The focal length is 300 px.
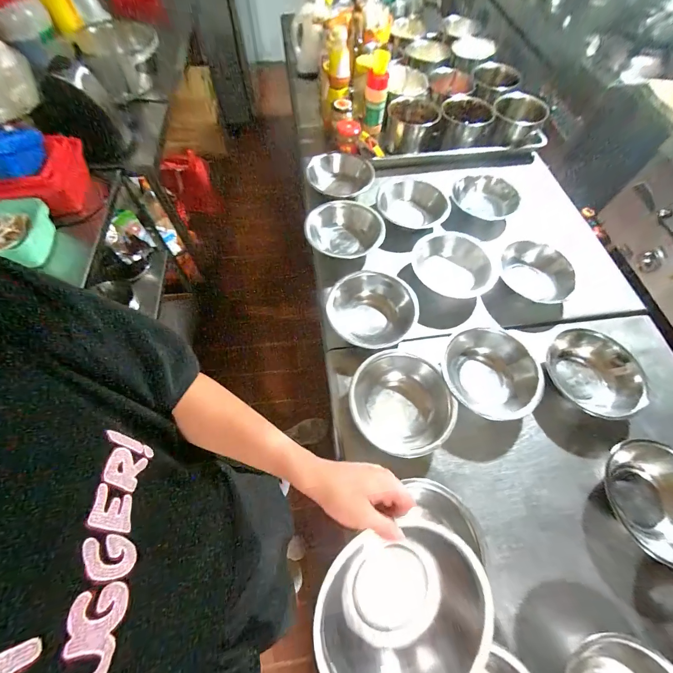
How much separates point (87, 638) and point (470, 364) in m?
0.645

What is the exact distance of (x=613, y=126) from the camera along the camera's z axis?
1.310 m

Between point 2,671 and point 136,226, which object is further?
point 136,226

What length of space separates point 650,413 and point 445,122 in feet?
3.011

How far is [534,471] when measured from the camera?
1.851 feet

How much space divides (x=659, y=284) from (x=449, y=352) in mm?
1149

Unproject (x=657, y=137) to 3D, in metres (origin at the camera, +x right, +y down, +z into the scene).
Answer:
(1.339, -0.829, 1.269)

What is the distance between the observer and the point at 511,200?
80.8cm

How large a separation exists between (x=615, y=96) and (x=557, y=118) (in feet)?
0.716

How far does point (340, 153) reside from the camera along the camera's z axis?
35.84 inches

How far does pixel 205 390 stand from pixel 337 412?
315 mm

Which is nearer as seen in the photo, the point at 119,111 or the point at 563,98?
the point at 119,111

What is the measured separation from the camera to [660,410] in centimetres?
62.2

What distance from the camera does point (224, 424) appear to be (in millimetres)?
358

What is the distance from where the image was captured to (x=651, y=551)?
1.619ft

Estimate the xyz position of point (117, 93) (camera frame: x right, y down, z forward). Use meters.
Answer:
(-0.671, -0.743, 0.933)

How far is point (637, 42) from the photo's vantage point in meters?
1.139

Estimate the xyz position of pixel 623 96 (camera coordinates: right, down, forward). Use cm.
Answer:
(115.1, -96.2, 122.1)

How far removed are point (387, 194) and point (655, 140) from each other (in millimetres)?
1354

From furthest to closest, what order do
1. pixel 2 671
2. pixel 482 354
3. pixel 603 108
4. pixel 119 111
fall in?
pixel 603 108
pixel 119 111
pixel 482 354
pixel 2 671

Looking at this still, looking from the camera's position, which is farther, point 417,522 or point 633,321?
point 633,321

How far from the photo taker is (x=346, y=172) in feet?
2.983

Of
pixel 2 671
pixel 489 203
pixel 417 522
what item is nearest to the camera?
pixel 2 671
